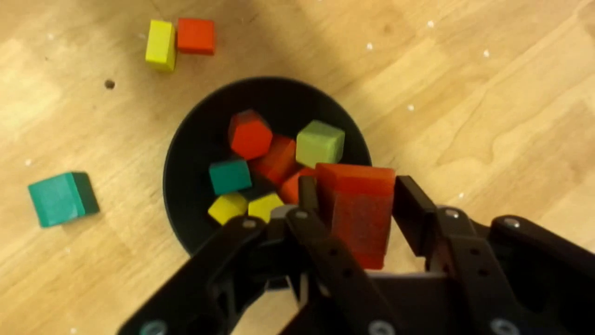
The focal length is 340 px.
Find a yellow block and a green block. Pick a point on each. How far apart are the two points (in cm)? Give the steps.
Yellow block: at (160, 43), depth ~ 30.6 cm
Green block: at (56, 200), depth ~ 29.3 cm
Gap across the image ~ 16.3 cm
Depth gap = 30.6 - 29.3 = 1.3 cm
Straight-line distance = sqrt(gap across the image**2 + depth gap**2) = sqrt(16.3**2 + 1.3**2) = 16.4 cm
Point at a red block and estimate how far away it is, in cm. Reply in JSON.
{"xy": [362, 223], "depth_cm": 15.2}
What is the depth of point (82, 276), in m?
0.320
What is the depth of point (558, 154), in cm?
37.6
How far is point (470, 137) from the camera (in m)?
0.366
